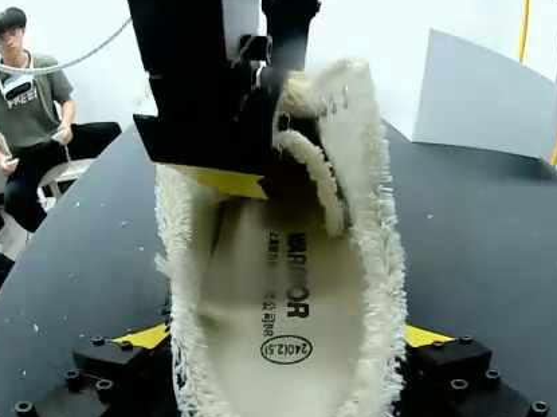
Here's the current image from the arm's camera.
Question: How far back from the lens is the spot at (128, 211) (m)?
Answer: approximately 0.190 m

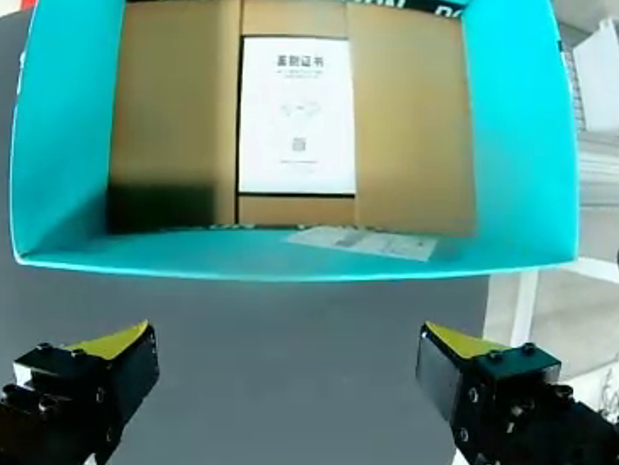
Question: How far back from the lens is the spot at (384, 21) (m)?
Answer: approximately 0.330 m

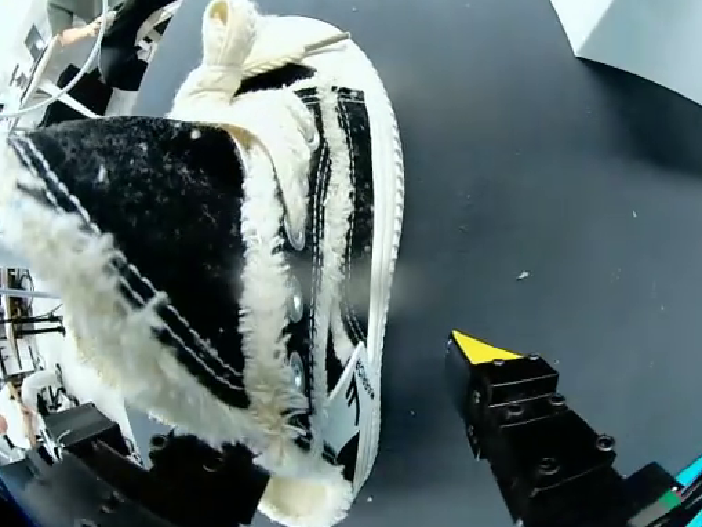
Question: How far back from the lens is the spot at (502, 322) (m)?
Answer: approximately 0.129 m

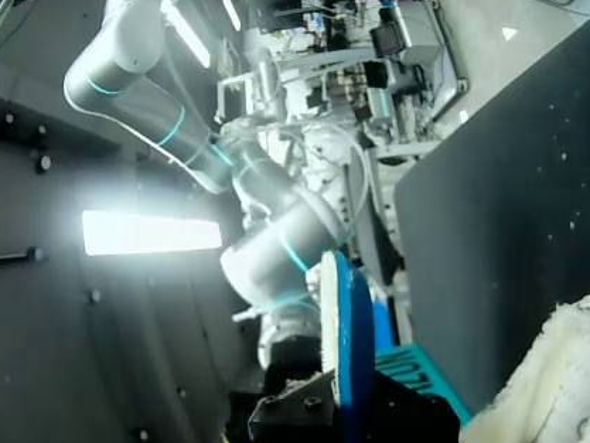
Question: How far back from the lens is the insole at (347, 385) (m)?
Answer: approximately 0.082 m

